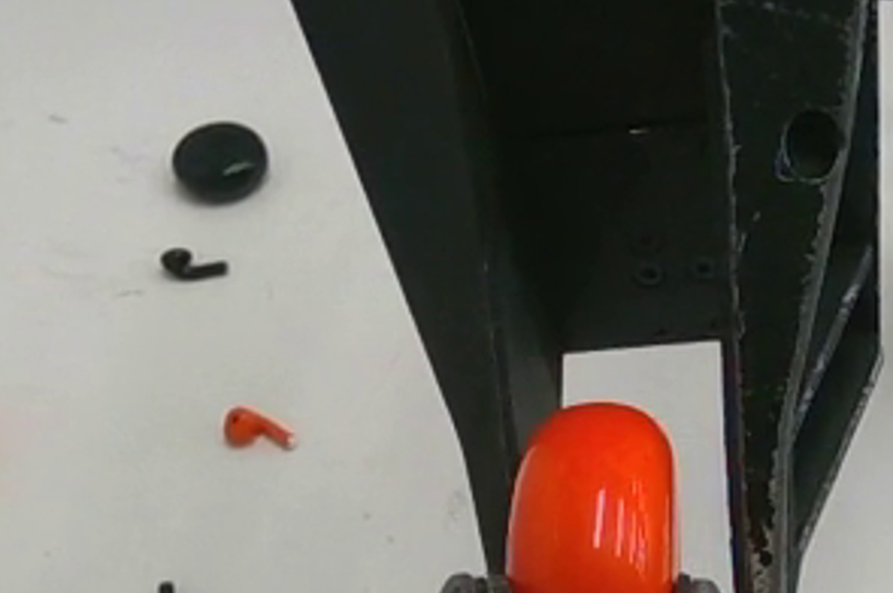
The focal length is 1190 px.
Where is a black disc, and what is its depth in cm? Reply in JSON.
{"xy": [219, 164], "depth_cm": 61.3}
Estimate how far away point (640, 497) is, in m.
0.142
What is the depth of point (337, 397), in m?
0.544
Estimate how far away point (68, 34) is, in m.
0.703
